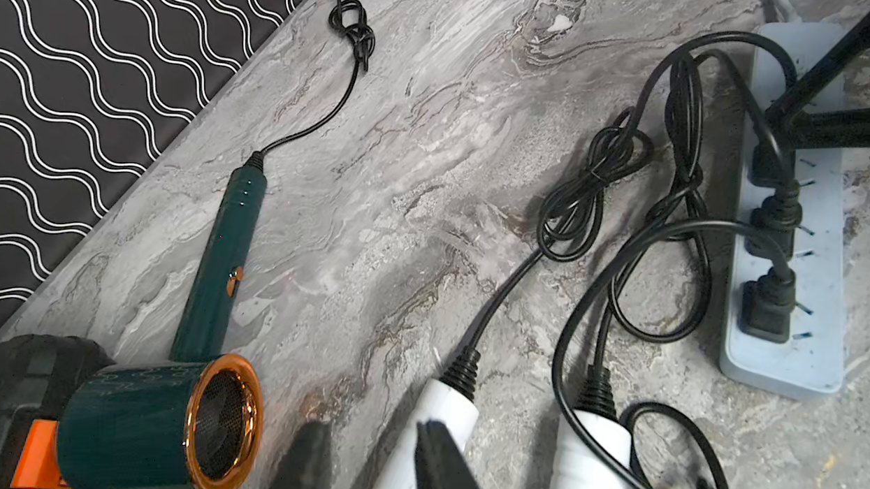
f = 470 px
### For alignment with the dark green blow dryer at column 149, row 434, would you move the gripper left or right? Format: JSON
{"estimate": "left"}

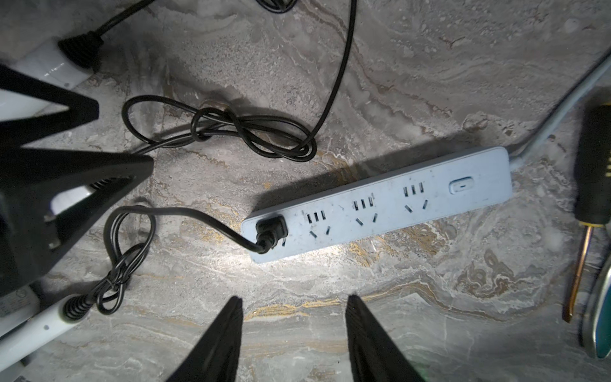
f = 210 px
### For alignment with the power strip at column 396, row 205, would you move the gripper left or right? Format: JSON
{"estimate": "right"}

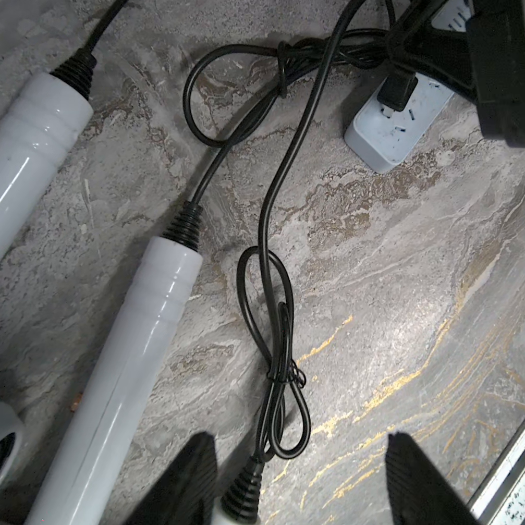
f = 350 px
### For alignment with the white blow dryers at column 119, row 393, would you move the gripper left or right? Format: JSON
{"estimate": "left"}

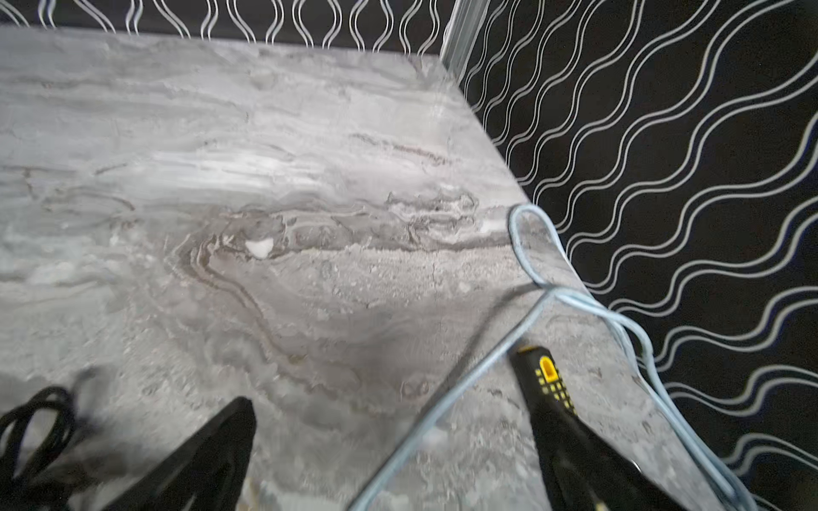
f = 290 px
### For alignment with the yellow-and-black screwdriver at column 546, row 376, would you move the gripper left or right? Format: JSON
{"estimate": "right"}

